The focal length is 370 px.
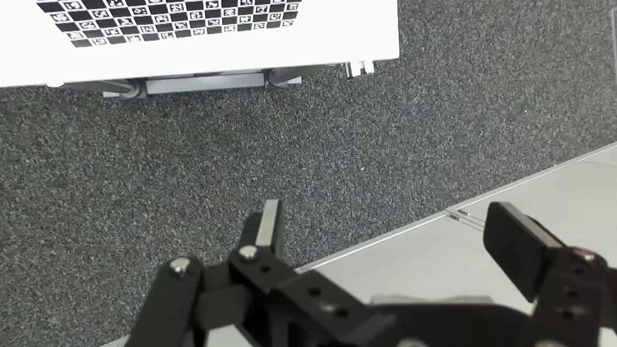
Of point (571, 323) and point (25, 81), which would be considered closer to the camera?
point (571, 323)

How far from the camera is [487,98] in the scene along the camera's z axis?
1473 mm

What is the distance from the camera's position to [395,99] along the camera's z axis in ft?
4.521

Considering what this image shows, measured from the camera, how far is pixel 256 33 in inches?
20.27

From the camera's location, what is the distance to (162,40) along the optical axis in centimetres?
48.1

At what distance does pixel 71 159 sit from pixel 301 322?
130.3cm

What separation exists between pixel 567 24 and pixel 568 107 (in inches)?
13.34

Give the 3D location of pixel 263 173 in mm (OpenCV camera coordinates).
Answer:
(-158, 0, 1311)

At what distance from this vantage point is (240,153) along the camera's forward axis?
1280 millimetres

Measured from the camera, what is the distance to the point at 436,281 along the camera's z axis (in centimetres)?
107.8

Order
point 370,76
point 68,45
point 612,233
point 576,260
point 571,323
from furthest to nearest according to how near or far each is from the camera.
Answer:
point 370,76 → point 612,233 → point 68,45 → point 576,260 → point 571,323

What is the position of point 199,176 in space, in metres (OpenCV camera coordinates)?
(-0.369, 0.009, 1.262)

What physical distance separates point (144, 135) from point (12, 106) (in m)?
0.366

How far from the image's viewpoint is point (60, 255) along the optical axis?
47.68 inches

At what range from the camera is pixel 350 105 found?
134.0 cm

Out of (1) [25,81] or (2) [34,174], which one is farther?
(2) [34,174]

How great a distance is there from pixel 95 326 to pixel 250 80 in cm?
99.6

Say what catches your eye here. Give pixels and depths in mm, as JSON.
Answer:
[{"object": "checkered board", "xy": [174, 6], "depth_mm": 419}]
